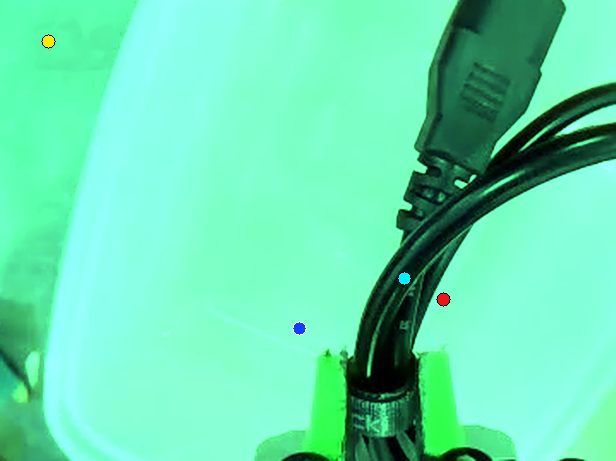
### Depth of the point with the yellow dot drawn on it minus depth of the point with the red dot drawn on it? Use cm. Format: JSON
{"value_cm": 83.6}

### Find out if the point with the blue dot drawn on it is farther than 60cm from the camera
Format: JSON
{"value": false}

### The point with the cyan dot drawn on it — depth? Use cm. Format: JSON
{"value_cm": 12.7}

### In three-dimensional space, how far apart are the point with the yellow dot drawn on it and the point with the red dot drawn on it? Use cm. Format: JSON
{"value_cm": 111.8}

